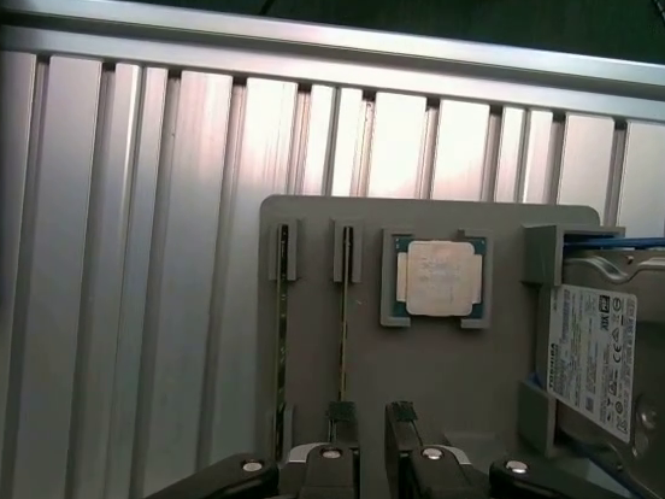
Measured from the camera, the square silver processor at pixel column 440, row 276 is 27.2 centimetres away.
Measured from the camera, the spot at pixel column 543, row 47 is 112.4 centimetres away.
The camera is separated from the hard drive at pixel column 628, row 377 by 19.3 centimetres.
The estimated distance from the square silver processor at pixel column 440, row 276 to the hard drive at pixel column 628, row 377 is 10.7 centimetres.
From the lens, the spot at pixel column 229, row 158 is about 29.5 centimetres away.
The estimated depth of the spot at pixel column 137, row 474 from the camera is 28.8 centimetres.
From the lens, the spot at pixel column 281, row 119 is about 29.3 centimetres away.
